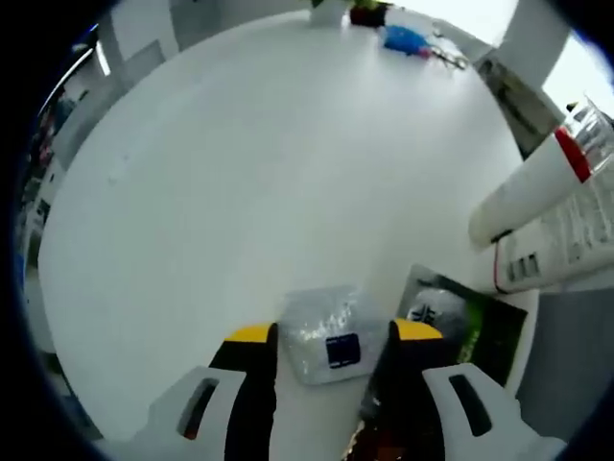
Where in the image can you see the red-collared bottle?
[536,182]

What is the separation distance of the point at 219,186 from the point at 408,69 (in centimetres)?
40.9

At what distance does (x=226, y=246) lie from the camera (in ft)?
0.459

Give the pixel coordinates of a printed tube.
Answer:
(566, 240)

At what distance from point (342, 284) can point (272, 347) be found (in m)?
0.065

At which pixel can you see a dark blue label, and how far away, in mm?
(343, 351), 110 mm

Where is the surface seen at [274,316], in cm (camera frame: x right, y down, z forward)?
(-3.5, 5.3, 12.5)

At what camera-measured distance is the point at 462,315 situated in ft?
0.417

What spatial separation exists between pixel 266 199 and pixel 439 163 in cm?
17.6

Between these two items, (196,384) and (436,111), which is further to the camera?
(436,111)

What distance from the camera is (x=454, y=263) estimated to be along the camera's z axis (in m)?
0.144

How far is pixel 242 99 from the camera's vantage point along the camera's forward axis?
209 millimetres

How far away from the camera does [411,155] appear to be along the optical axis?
7.18 inches

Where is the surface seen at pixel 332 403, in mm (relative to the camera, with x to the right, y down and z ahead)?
(4, 113, 104)

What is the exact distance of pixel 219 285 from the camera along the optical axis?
0.129 m

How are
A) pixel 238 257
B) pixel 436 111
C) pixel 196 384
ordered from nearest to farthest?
pixel 196 384, pixel 238 257, pixel 436 111

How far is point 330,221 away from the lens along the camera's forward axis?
0.151 meters

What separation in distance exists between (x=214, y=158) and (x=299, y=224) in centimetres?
11.6

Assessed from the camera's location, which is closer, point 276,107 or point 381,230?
point 381,230

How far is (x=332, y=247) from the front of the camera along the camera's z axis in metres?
0.144
